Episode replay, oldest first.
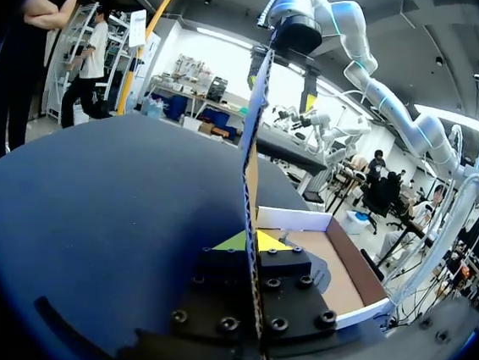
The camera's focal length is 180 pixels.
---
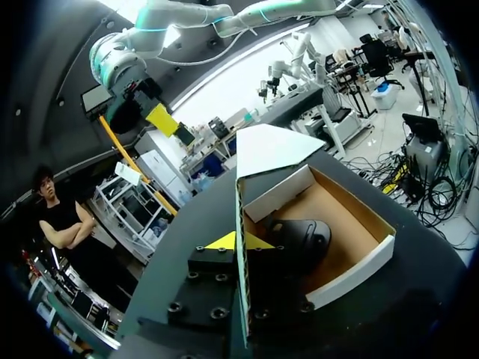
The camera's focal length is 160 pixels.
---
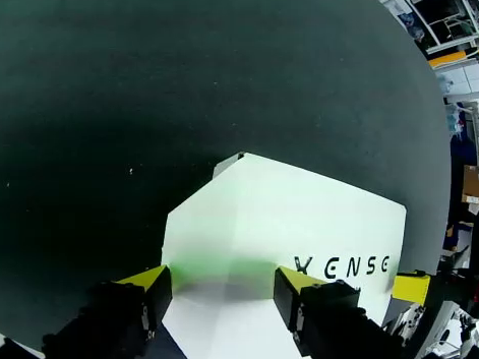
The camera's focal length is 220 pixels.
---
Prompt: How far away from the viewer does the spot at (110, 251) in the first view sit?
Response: Approx. 0.14 m

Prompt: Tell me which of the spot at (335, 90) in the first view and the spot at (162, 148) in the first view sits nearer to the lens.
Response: The spot at (162, 148) in the first view

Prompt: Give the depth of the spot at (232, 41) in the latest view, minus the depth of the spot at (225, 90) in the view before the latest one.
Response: -4.17 m

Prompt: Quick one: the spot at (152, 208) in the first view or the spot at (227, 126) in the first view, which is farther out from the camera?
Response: The spot at (227, 126) in the first view

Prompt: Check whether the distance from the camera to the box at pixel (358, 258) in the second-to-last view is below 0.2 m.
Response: Yes

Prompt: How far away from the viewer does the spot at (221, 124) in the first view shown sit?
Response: Approx. 4.33 m

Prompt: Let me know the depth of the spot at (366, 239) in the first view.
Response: Approx. 2.16 m

